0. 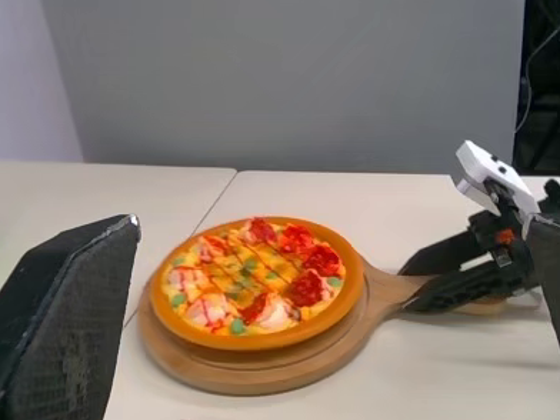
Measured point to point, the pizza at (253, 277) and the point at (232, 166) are 14.6 inches apart.
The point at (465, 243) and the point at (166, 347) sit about 9.3 inches from each other.
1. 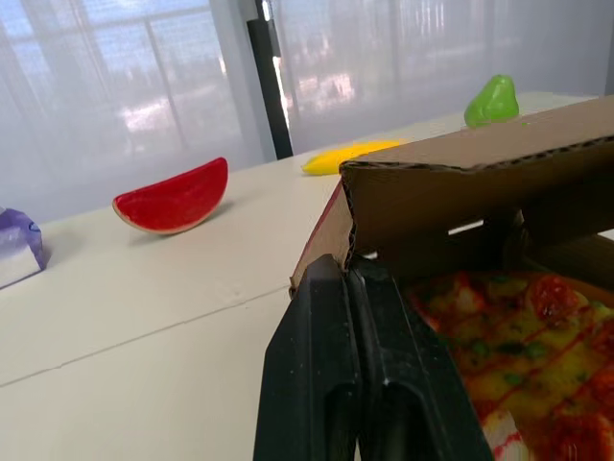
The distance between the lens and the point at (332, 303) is 2.8 inches.
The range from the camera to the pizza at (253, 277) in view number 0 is 17.4 inches.
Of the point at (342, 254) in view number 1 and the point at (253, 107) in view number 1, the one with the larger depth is the point at (253, 107) in view number 1.
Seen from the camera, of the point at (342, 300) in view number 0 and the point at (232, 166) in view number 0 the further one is the point at (232, 166) in view number 0.
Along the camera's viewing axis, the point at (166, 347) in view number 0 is 16.3 inches out.
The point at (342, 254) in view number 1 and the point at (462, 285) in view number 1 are 6.9 inches apart.
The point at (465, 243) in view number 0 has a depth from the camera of 16.9 inches.
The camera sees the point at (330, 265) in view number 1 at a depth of 3.3 inches.
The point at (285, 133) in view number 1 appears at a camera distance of 33.4 inches.
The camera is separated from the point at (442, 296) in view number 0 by 16.3 inches.
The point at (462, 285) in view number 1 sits 9.2 inches from the camera.
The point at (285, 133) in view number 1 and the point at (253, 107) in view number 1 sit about 3.5 inches from each other.
